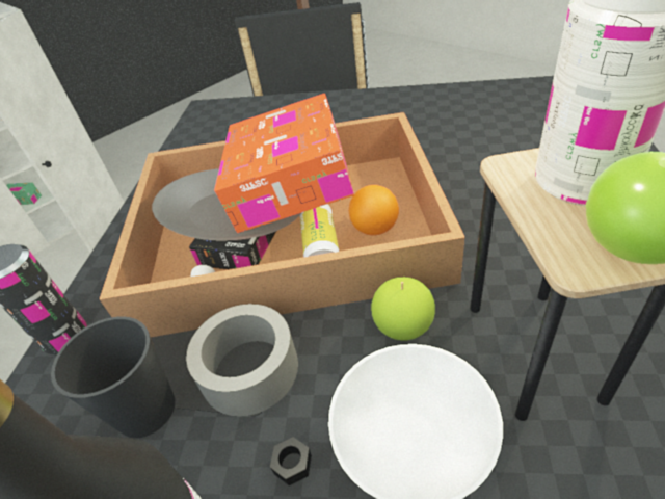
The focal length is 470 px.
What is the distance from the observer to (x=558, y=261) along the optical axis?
1.025 ft

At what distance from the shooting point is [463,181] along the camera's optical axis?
708mm

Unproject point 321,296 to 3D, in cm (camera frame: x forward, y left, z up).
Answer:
(54.9, 1.3, -5.5)

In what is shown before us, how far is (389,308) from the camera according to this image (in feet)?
1.57

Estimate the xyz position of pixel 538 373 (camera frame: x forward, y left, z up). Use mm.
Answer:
(376, -168, -101)

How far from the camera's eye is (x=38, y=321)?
20.47 inches

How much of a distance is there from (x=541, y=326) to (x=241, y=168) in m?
0.36

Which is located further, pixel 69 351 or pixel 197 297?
pixel 197 297

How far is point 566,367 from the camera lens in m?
0.46

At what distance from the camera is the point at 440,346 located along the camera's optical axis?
502 millimetres

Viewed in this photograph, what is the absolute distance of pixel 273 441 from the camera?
0.45 metres

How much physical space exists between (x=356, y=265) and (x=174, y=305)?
20.9cm

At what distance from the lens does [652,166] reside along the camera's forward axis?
0.885 feet

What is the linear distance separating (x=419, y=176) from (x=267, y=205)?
8.80 inches

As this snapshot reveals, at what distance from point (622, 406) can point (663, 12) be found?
13.38 inches

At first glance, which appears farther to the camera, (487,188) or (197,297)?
(197,297)

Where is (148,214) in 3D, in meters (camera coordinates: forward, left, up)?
(0.657, 0.254, 0.048)

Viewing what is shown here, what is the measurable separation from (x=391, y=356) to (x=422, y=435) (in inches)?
3.03

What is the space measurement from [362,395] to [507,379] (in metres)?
0.15

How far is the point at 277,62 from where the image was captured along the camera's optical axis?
1.66 m
